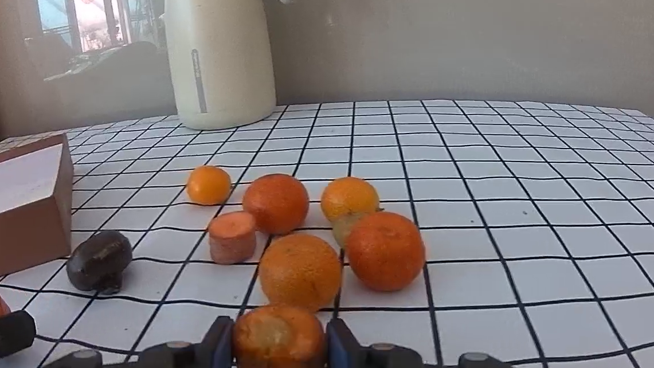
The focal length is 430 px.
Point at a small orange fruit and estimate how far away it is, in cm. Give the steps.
Location: (210, 183)
Edges: (186, 185), (231, 185)
Span in pixels = 231 − 186 = 45 px
True span ≈ 3.4 cm
Distance = focal length × true span / span in pixels = 430 × 3.4 / 45 = 32.5 cm
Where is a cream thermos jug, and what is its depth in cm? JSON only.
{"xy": [219, 53], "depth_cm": 47.4}
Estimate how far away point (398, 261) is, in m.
0.197
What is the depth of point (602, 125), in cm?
42.0
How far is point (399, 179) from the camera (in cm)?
33.6
